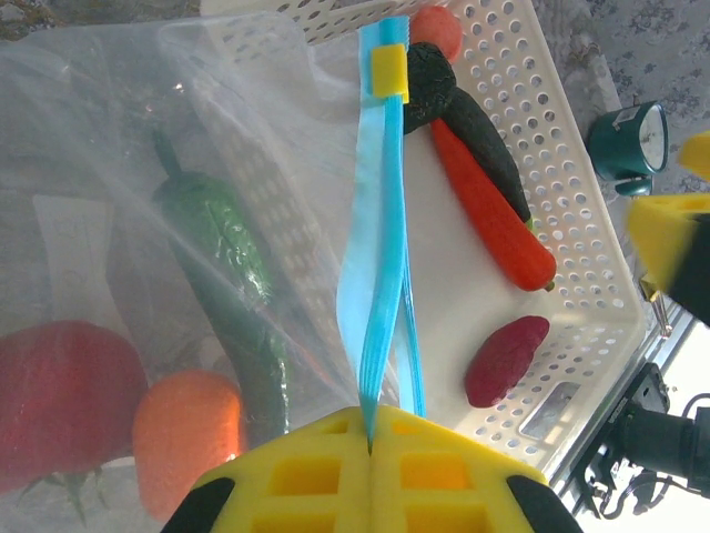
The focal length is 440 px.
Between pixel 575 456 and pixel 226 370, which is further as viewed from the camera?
pixel 575 456

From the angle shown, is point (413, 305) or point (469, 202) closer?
point (413, 305)

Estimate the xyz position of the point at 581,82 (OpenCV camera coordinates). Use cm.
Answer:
(26.2, -21.8, 50.9)

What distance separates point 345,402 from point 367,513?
10.06 inches

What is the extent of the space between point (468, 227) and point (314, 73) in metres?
0.182

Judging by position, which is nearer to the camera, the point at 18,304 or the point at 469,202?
the point at 18,304

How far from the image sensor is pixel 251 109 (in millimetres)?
279

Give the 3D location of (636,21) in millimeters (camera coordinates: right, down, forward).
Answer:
(364, -324, 568)

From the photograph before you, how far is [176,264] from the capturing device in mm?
253

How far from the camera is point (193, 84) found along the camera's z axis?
26.1 cm

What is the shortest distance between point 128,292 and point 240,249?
6.8 centimetres

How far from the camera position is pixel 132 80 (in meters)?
0.246

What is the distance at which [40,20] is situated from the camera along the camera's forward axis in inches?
8.85

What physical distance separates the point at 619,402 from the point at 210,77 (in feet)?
1.748

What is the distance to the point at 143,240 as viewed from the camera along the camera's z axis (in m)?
0.244

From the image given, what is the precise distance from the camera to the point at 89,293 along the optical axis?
0.228 meters

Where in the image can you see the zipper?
[383, 222]

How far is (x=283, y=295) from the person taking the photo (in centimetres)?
28.6
